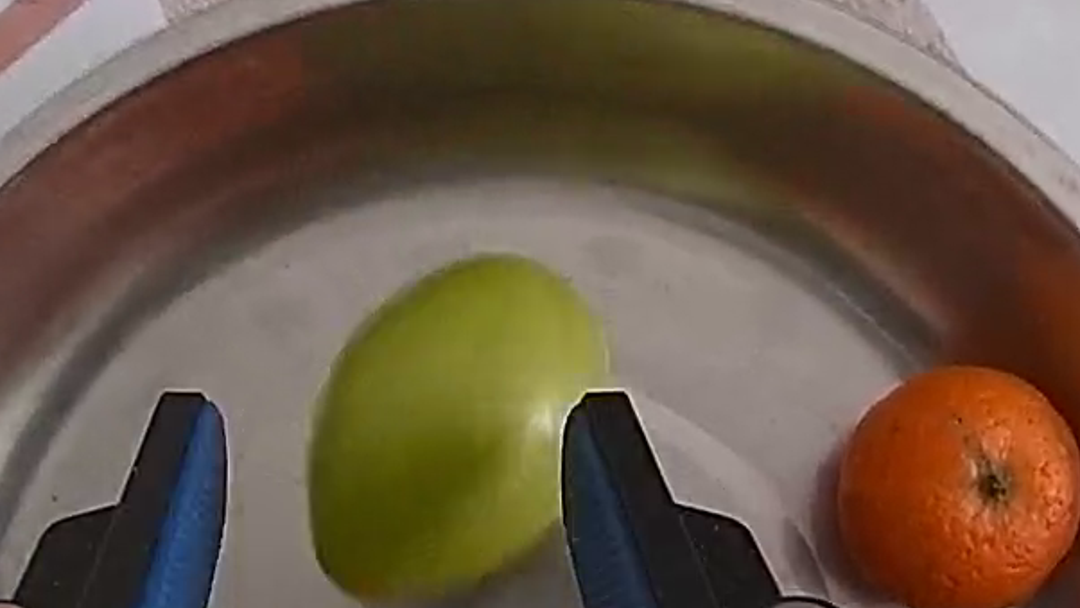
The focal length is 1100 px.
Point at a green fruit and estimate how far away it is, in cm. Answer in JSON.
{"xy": [442, 411], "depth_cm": 13.0}
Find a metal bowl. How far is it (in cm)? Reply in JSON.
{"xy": [792, 216], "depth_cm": 16.3}
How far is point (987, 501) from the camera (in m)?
0.121
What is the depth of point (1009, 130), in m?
0.136
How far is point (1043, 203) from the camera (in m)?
0.132
